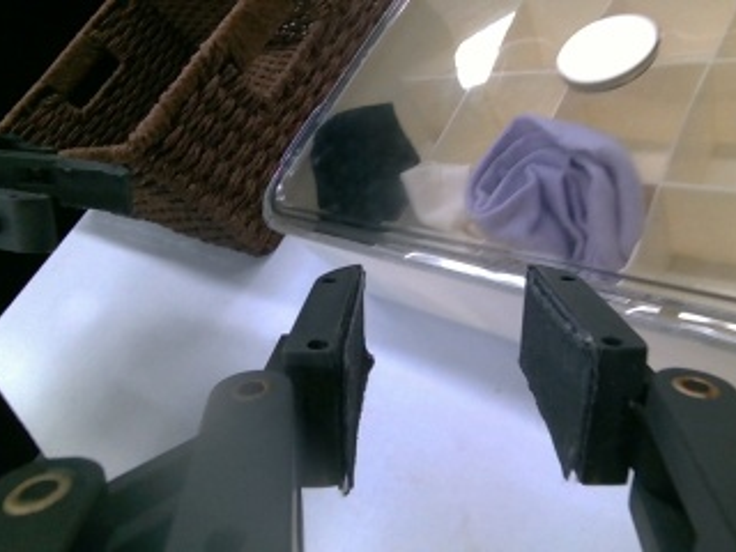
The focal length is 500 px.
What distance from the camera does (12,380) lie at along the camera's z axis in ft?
1.641

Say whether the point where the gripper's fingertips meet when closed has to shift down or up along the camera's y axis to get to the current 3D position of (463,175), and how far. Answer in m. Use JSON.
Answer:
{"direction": "up", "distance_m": 0.052}

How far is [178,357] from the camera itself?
1.215 feet

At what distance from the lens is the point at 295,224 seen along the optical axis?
0.232 m

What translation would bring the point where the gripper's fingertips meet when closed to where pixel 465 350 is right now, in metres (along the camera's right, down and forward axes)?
(0.031, 0.030, 0.130)

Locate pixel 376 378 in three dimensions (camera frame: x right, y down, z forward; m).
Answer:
(0.005, 0.054, 0.263)

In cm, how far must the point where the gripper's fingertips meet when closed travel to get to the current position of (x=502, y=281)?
5.2

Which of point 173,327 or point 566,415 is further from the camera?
point 173,327

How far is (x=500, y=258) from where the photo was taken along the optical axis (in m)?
0.160

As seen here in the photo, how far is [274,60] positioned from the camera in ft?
1.837

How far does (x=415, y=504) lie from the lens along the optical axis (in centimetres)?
21.6

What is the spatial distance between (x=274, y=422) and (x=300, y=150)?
0.224 m

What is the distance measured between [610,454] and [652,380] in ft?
0.045

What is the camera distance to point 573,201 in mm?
183

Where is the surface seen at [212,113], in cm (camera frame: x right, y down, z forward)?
(-9.8, -10.3, 32.5)

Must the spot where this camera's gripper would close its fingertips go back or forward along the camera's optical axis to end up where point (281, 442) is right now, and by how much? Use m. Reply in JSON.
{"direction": "back", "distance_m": 0.056}

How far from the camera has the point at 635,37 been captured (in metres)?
0.171

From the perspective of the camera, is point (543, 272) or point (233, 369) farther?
point (233, 369)

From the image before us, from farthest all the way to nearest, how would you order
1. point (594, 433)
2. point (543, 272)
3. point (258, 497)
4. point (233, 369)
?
1. point (233, 369)
2. point (543, 272)
3. point (594, 433)
4. point (258, 497)

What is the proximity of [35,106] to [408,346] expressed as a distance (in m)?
0.544

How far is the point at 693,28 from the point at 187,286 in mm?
381

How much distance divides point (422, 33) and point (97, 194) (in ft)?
0.684

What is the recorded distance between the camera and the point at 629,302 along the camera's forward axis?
13.2 centimetres

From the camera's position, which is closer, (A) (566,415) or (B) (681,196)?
(A) (566,415)

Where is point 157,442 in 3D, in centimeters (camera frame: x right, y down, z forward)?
(-13.6, 10.8, 33.3)

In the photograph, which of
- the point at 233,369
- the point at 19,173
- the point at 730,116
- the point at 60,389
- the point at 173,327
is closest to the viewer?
the point at 730,116

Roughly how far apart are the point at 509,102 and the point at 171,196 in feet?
0.744
